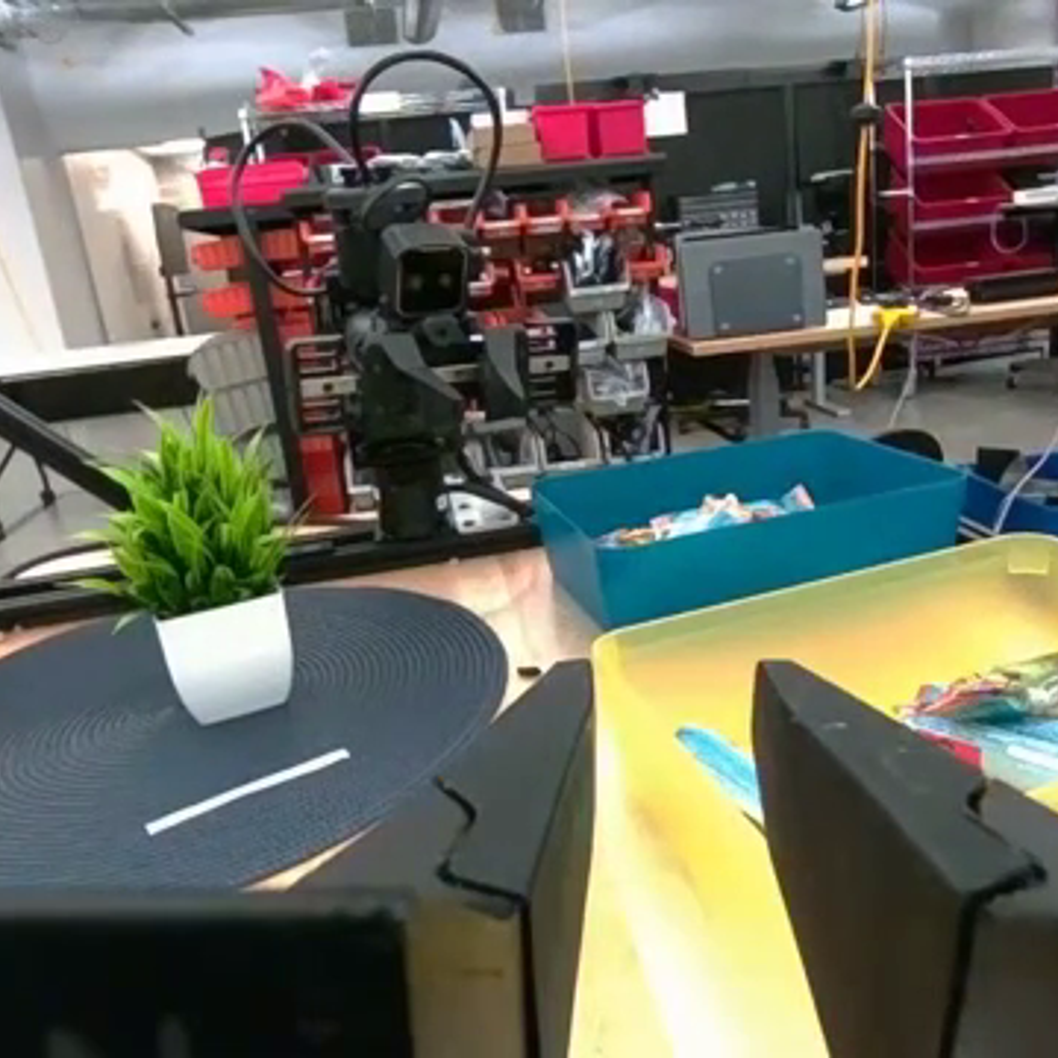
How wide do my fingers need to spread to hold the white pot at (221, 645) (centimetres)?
6.2
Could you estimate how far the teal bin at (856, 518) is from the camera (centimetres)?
56.8
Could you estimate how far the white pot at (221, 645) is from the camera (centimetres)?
49.6
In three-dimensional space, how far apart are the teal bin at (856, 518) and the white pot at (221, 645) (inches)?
14.4
